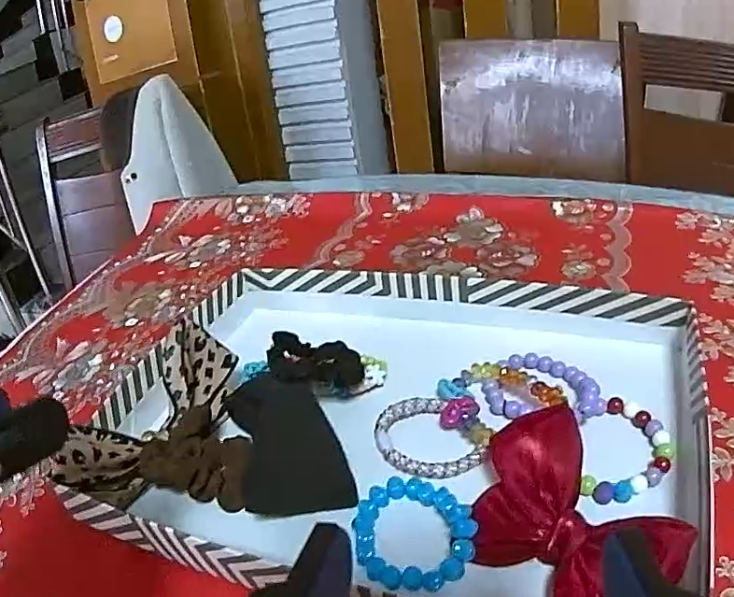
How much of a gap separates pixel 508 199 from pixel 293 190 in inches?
11.55

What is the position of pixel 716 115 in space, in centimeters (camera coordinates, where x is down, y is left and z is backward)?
(-40.6, -68.4, -97.0)

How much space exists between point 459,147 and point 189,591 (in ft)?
3.214

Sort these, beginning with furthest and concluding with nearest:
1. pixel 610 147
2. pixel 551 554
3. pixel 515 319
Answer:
pixel 610 147, pixel 515 319, pixel 551 554

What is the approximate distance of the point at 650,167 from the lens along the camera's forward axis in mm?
843

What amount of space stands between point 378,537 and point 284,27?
45.69 inches

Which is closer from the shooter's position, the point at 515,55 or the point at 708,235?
the point at 708,235

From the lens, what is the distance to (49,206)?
1175mm

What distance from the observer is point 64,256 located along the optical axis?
120.6cm

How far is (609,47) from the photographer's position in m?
0.844

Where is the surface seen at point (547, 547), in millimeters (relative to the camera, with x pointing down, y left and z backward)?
(101, -73, -210)

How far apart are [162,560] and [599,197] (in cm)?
52.8

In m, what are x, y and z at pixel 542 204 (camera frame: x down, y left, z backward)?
(-0.097, -0.169, -0.544)

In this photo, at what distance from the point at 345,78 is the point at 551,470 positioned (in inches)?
43.66

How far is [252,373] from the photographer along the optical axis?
347 millimetres

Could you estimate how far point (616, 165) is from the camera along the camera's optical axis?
912 millimetres

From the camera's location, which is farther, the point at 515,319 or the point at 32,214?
the point at 32,214

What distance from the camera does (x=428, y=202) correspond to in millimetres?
581

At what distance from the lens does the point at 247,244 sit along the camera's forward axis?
1.954 ft

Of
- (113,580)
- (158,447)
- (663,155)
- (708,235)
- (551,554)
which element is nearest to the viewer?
(551,554)

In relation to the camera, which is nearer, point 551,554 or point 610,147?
point 551,554

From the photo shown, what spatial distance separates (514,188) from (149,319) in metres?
0.405

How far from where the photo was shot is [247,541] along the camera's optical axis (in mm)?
261
